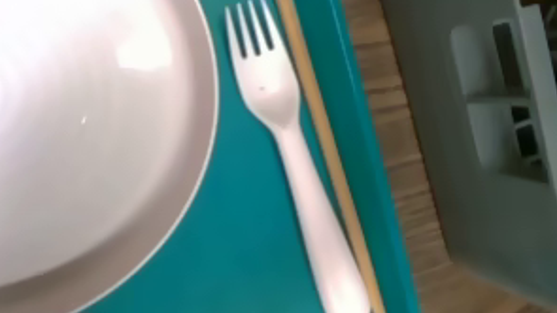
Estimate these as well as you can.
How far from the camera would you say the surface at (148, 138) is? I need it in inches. Approximately 10.5 inches
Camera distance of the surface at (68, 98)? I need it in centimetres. Approximately 26.1 centimetres
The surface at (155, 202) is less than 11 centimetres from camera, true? No
